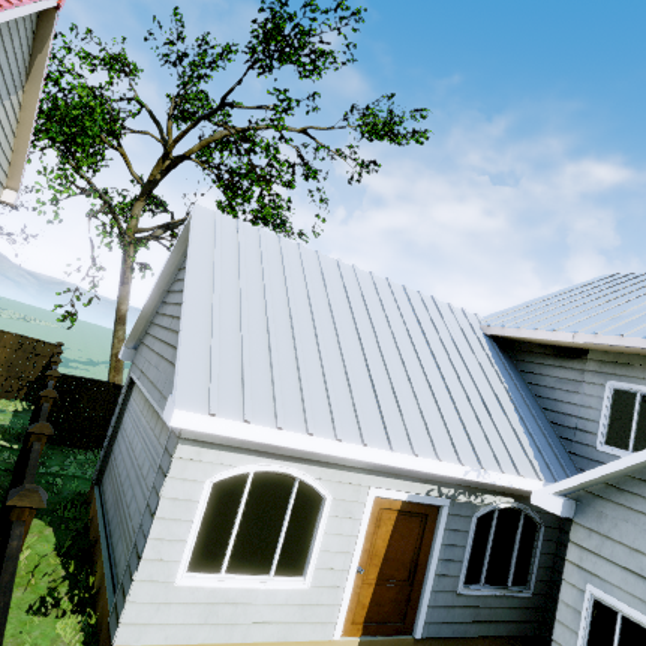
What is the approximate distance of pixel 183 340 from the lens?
6717mm

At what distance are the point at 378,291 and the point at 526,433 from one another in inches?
166

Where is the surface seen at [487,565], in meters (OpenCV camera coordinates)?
(3.05, 4.40, 9.23)

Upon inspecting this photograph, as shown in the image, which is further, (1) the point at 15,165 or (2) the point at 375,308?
(1) the point at 15,165

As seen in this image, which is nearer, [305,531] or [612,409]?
[305,531]

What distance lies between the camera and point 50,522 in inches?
392

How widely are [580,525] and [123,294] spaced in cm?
1907

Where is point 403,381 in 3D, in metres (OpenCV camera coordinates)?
(1.49, 1.02, 8.88)

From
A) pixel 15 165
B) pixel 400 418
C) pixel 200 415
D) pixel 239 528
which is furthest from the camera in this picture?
pixel 15 165

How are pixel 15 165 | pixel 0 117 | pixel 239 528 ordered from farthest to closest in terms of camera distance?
1. pixel 15 165
2. pixel 0 117
3. pixel 239 528

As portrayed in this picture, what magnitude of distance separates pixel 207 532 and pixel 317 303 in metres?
4.20

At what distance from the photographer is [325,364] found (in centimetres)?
792

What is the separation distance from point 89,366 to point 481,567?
3293 cm

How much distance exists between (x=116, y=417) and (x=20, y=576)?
375cm

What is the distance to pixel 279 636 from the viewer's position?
728 cm

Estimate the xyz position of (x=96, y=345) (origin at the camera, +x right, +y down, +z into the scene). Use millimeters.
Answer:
(-24650, 2150, 53512)

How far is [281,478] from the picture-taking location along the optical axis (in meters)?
7.21

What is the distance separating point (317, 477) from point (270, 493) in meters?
0.72

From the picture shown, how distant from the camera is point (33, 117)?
33.7 ft

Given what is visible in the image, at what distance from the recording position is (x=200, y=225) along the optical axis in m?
8.83

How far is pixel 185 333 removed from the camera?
6825mm

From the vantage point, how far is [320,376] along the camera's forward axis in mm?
7721

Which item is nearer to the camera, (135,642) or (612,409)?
(135,642)
